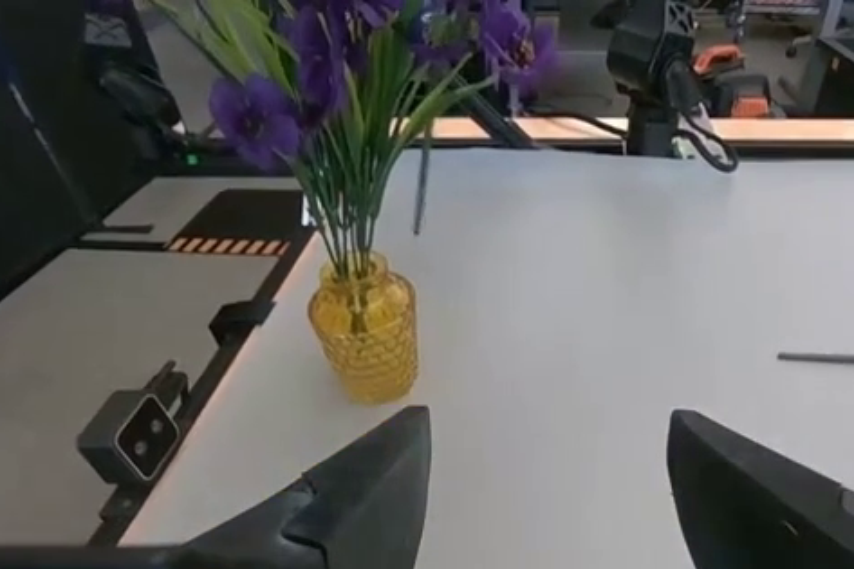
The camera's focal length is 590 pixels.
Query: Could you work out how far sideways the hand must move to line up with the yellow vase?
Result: left by 4.1 inches
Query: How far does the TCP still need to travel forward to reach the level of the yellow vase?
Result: 10.8 inches
